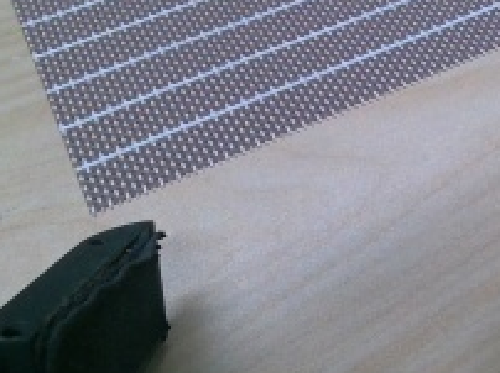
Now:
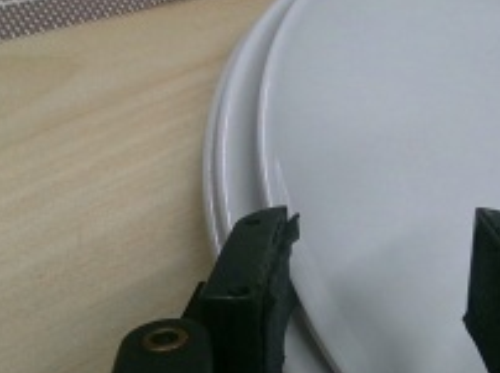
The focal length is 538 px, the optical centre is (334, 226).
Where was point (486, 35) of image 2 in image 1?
out of view
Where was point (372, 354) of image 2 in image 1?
out of view
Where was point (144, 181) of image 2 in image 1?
out of view
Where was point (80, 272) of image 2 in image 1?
out of view
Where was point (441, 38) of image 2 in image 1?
out of view
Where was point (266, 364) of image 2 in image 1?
on the gripper
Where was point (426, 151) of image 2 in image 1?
out of view
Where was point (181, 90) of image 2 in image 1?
out of view
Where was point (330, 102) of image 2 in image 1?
out of view
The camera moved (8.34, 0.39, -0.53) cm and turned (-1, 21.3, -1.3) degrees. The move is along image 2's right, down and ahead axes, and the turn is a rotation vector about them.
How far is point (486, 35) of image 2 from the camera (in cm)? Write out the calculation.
In image 1: out of view, so can't triangulate
Estimated depth ≈ 18.5 cm
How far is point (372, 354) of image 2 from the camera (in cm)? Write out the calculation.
In image 1: out of view, so can't triangulate
Estimated depth ≈ 10.3 cm
